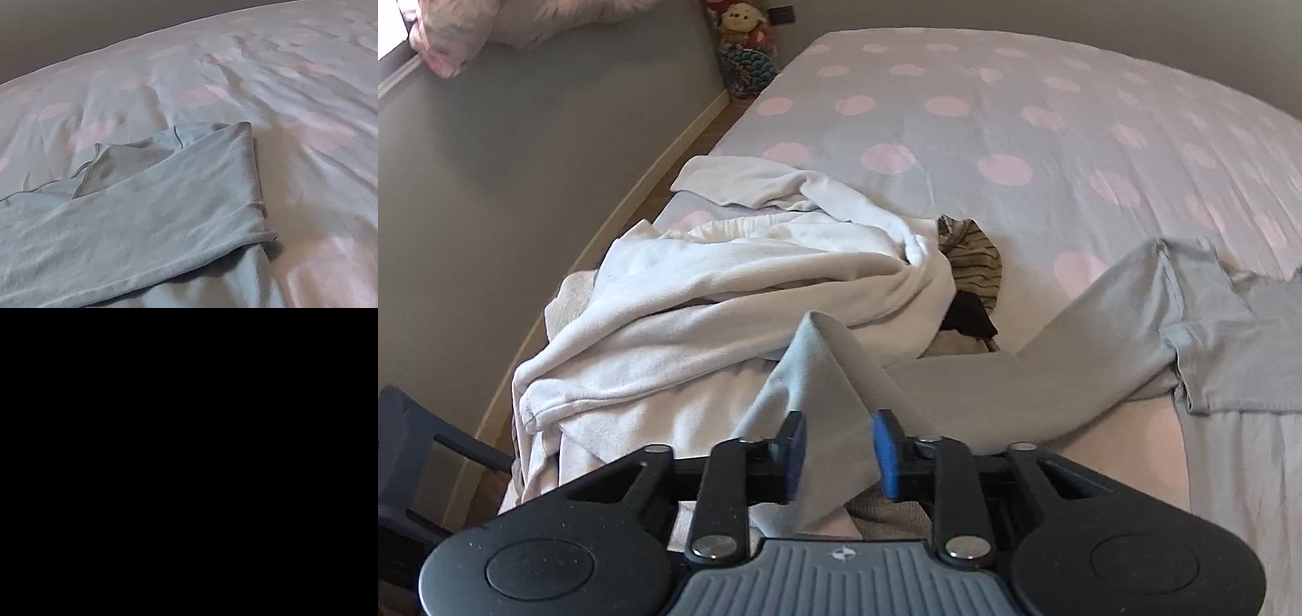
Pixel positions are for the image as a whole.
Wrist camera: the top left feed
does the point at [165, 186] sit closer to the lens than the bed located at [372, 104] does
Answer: Yes.
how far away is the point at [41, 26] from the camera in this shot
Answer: The depth is 69.1 inches.
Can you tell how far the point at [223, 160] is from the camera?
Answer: Close to 12.6 inches.
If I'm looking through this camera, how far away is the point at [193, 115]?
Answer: It's roughly 17.7 inches from the lens.
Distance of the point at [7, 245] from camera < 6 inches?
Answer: No.
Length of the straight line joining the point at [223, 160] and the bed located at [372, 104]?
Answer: It comes to 7.4 inches.
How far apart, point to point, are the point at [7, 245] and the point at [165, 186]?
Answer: Around 5.6 inches.
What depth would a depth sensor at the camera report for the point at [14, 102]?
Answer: Somewhere near 30.4 inches.
